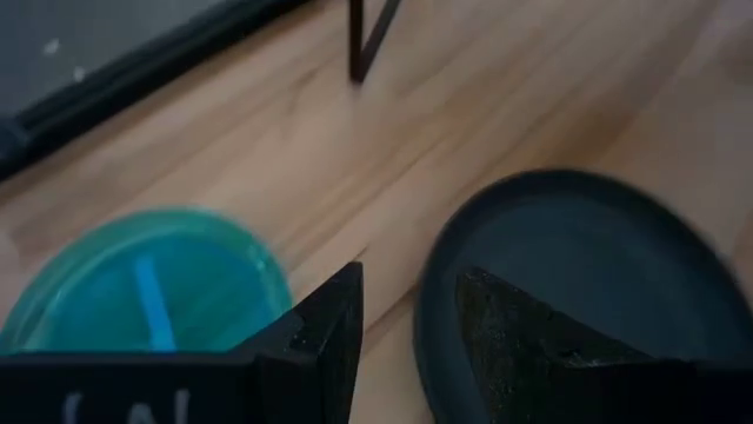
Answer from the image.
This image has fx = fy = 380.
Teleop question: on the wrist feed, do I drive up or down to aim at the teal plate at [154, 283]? down
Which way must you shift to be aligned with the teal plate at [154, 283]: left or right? left
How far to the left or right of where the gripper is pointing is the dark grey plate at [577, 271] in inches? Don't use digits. four inches to the right
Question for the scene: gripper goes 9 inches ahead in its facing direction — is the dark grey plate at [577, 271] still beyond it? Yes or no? no
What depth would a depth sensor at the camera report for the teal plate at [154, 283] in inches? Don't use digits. nine inches
